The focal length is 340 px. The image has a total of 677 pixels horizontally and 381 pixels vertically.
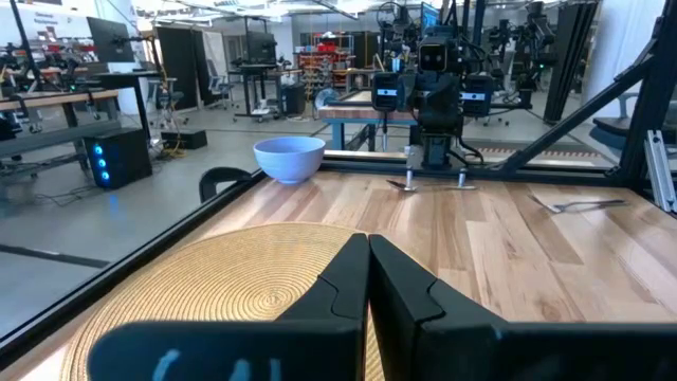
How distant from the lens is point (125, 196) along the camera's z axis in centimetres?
298.5

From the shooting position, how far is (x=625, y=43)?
3.301m

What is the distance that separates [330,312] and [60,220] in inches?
128.10

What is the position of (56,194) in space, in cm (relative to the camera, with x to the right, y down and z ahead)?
(-256.3, 0.2, 305.5)

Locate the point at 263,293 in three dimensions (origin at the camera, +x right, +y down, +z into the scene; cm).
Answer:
(-8.7, 11.3, 38.9)

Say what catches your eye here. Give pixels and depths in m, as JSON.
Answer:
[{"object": "fork", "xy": [577, 203], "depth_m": 0.606}]

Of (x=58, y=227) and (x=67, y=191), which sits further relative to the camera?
(x=67, y=191)

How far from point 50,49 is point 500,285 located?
182.27 inches

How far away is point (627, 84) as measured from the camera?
1.987 feet

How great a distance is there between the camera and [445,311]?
0.060m

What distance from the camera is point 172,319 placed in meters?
0.353

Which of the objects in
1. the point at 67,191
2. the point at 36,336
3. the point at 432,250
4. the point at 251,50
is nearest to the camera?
the point at 36,336

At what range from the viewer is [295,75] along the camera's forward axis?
505.6cm

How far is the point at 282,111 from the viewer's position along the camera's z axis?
5188mm

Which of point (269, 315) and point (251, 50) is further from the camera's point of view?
point (251, 50)

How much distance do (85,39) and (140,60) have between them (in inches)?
21.26

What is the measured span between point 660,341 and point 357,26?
5228 mm

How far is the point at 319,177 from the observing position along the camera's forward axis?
77.4 centimetres
